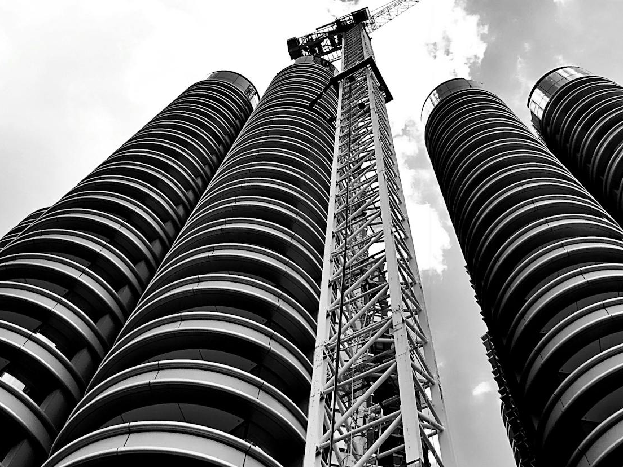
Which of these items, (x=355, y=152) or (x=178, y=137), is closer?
(x=355, y=152)

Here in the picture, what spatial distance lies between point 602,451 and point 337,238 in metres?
12.7

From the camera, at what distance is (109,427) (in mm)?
20920

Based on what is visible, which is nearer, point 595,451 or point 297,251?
point 595,451

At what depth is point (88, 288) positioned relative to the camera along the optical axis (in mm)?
32318

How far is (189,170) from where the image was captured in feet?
160

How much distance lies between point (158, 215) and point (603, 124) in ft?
111

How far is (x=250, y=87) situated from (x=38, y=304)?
1976 inches

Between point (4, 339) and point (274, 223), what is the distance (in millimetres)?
13337

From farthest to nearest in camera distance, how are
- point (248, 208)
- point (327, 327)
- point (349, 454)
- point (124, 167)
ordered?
point (124, 167) → point (248, 208) → point (327, 327) → point (349, 454)

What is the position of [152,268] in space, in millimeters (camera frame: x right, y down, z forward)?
(-8184, 1861, 38661)

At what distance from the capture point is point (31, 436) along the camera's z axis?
25.2 meters

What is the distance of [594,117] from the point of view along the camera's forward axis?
5656 centimetres

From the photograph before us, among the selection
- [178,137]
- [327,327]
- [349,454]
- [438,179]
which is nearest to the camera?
[349,454]

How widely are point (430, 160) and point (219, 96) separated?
68.0 feet

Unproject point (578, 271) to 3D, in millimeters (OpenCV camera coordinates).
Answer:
(12339, 1715, 33058)

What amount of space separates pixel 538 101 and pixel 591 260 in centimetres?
4065

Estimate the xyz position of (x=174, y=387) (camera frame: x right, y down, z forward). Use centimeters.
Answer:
(-427, 484, 2304)

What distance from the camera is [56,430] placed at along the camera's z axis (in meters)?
26.8

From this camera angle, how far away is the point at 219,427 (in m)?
24.3

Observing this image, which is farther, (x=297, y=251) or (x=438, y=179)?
(x=438, y=179)

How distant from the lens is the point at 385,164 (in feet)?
112

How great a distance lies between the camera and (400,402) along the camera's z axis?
57.9 feet
